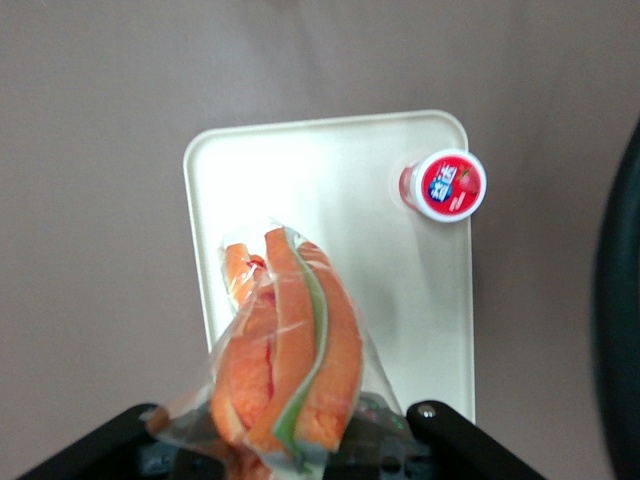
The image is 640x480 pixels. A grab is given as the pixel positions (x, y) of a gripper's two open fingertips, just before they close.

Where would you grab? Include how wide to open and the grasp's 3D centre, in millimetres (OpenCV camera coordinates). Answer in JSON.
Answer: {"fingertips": [[436, 231], [441, 139]], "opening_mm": 76, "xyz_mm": [95, -45, 320]}

